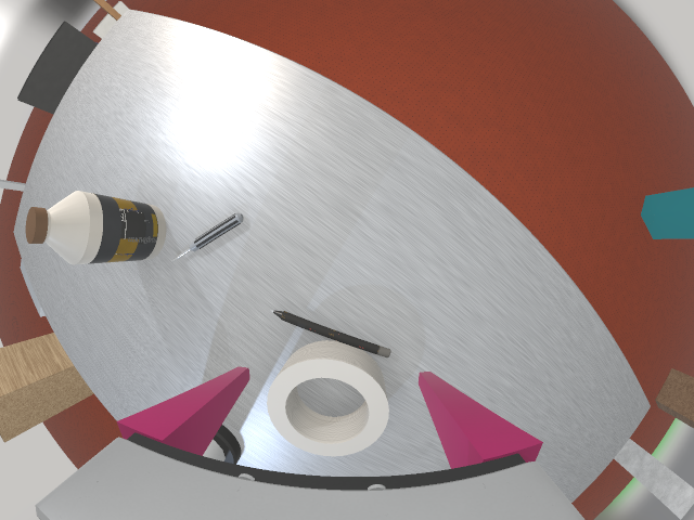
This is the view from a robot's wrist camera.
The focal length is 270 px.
[request] Is the bottle located at 98,229 at a shallower depth than point 209,96?
1) No
2) Yes
[reply] 2) Yes
[request] Quick one: how much further out is point 256,25 than the screwdriver located at 214,234?
1) 219mm
2) 443mm
3) 895mm
4) 1810mm
[reply] 3) 895mm
[request] Checking: how far is point 633,273 from my camera right now?
1) 4724mm
2) 1079mm
3) 2257mm
4) 9887mm
[reply] 2) 1079mm
[request] I want to know how far point 240,72 is from the camera.
1) 389mm
2) 914mm
3) 254mm
4) 596mm
[reply] 3) 254mm
[request] For this photo, is the pen located at 333,334 or point 433,13 closer to the camera?
1) point 433,13
2) the pen located at 333,334
[reply] 2) the pen located at 333,334
[request] how far behind point 336,46, depth-wise, is point 111,437?
1) 340mm
2) 128mm
3) 208mm
[reply] 3) 208mm
[request] What's the length of the vector from the bottle located at 98,229 to the screwdriver located at 214,234?
1) 120mm
2) 189mm
[reply] 1) 120mm
